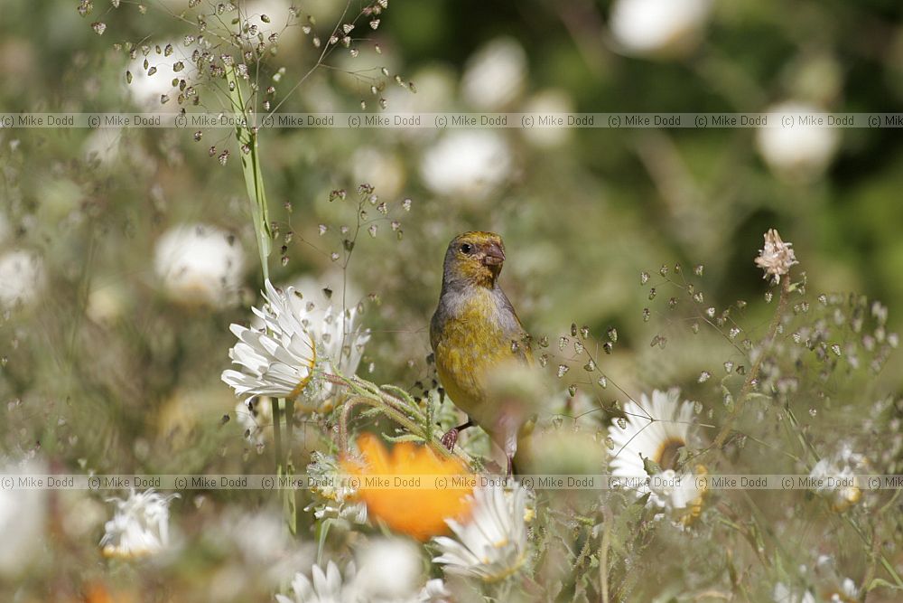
breadth of the small yellow bird at (477, 338) ... 1.8 in
Euclidean the small yellow bird at (477, 338)–the white daisy flower at (661, 448) ... 5.4 in
farther one between the thin flower stalk at (756, 367) and the small yellow bird at (477, 338) ... The small yellow bird
the white daisy flower at (661, 448) longest visible dimension ... 2.2 in
